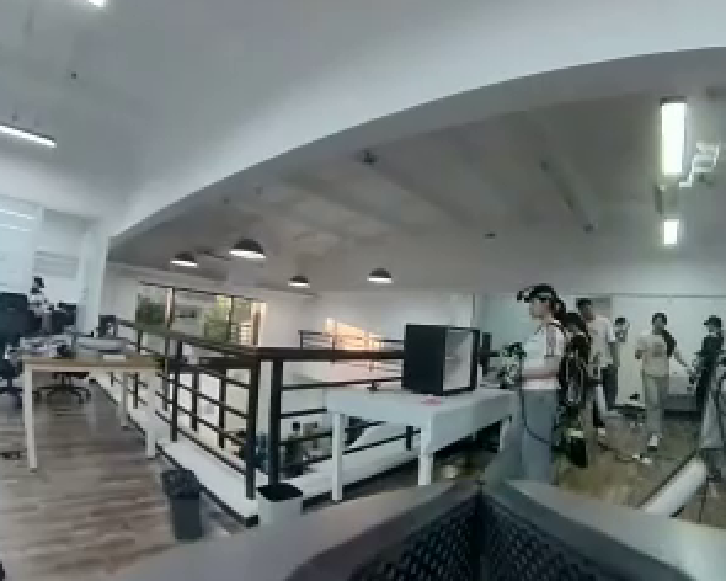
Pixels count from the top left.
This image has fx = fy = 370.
[request] Depth to the spot at pixel 237,515, please.
(A) 11.9 feet
(B) 21.9 feet
(C) 40.4 feet
(D) 6.5 feet
[reply] D
[request] Which is nearer to the camera, would you say: the spot at pixel 498,400 or the spot at pixel 331,62?
(A) the spot at pixel 498,400
(B) the spot at pixel 331,62
[reply] B
[request] What's the distance to the spot at pixel 267,119 from the camera position?
(A) 18.3 feet
(B) 12.2 feet
(C) 8.1 feet
(D) 27.6 feet
[reply] C
[request] Could you tell me how far apart the spot at pixel 237,515 and the spot at pixel 212,459 really are?
(A) 1.5 feet
(B) 2.5 feet
[reply] B
[request] I want the one farther from the camera, the spot at pixel 601,1 or the spot at pixel 212,459.
(A) the spot at pixel 601,1
(B) the spot at pixel 212,459
[reply] B
[request] What's the distance from my viewpoint to the spot at pixel 463,382?
(A) 8.3 feet
(B) 4.2 feet
(C) 2.1 feet
(D) 16.5 feet
[reply] A
